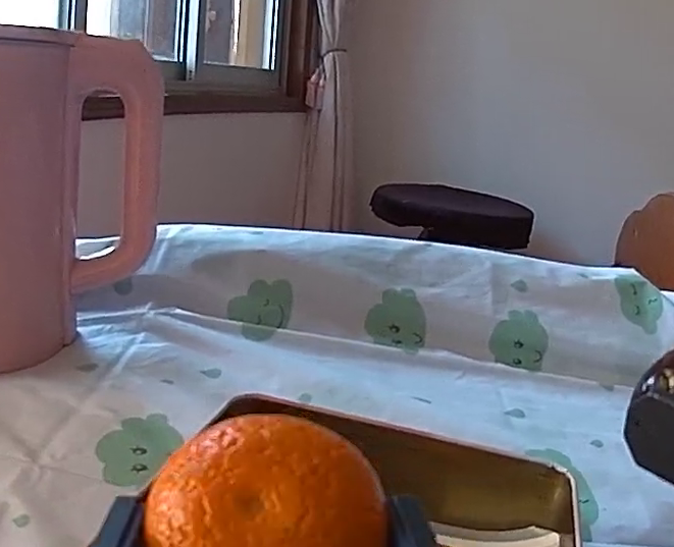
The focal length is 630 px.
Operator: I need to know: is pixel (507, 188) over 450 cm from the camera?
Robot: No
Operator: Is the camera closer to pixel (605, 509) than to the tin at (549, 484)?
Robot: No
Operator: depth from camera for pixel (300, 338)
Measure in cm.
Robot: 41.9 cm.
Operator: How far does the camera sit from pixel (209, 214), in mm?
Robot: I'd estimate 1932 mm.
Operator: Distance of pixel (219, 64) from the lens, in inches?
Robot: Approximately 78.0 in.
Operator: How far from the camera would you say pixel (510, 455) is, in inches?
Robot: The depth is 9.4 in.
